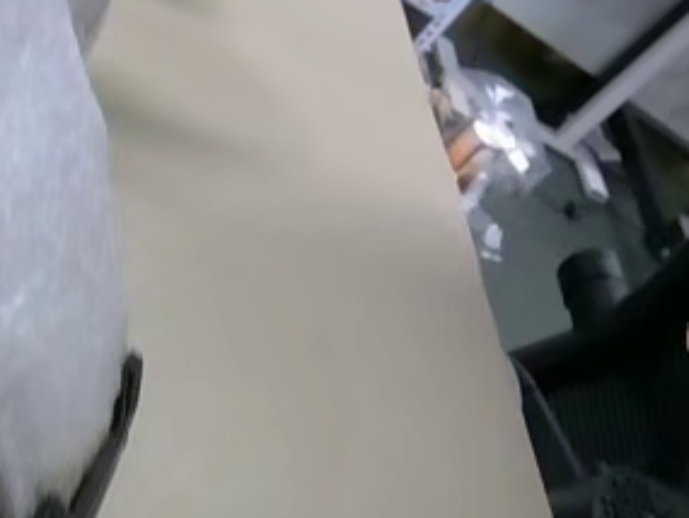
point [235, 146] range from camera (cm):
15.3
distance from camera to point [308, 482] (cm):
11.7
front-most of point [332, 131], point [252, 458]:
point [252, 458]
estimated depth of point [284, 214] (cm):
15.0
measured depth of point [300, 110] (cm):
17.4
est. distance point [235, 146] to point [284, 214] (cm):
1.4
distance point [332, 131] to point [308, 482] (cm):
7.9
